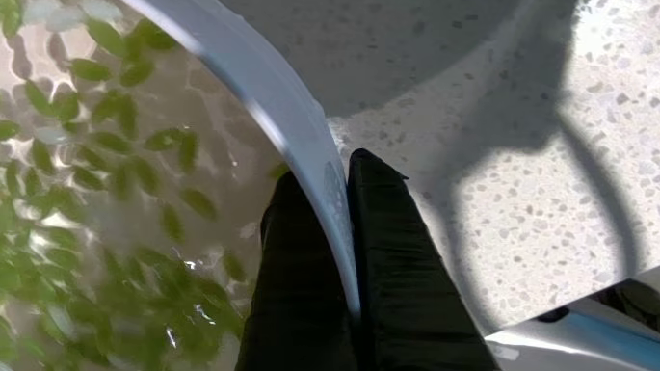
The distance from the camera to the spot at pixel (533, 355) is 94.4 cm.
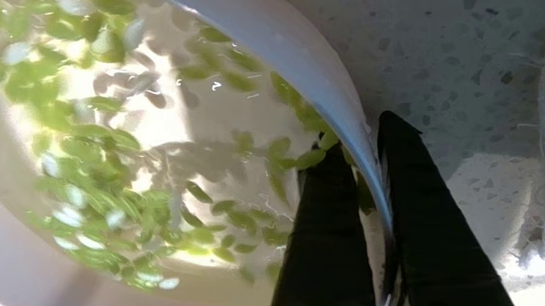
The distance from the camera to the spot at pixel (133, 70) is 12.8 cm.
